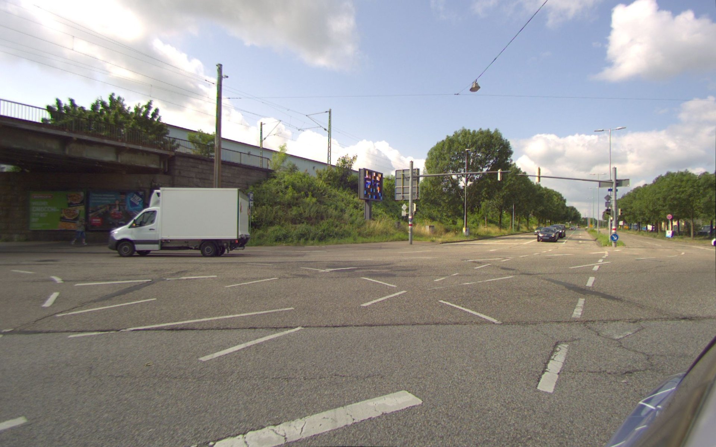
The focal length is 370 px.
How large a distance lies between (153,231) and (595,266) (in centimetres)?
1719

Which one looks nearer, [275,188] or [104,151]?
[104,151]

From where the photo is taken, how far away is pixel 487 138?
138 ft

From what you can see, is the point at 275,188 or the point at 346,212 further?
the point at 346,212

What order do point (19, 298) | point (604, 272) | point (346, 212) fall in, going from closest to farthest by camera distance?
point (19, 298) < point (604, 272) < point (346, 212)

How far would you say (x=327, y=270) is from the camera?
10.6 meters

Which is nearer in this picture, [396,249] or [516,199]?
[396,249]

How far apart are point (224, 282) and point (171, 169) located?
21192mm

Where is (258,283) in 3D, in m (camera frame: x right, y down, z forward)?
(-2.15, 1.39, 8.37)

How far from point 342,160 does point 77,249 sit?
90.0 ft

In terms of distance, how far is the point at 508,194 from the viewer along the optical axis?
64.5 metres

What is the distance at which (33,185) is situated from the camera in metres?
24.9

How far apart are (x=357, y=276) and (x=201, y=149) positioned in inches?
942

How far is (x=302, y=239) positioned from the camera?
26.9 meters

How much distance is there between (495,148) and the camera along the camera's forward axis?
4240 cm

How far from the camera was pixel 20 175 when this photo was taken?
24910mm

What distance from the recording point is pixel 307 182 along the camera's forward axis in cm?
3335

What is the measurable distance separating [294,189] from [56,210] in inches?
654

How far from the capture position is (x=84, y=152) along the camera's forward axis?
22732 millimetres

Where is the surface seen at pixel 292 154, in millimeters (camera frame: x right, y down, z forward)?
(-12599, -12966, 76532)

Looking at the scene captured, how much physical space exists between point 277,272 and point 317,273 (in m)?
1.18

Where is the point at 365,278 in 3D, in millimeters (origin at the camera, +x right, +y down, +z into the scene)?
(289, 1372, 8832)

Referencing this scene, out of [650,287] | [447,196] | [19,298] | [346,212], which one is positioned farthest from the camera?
[447,196]
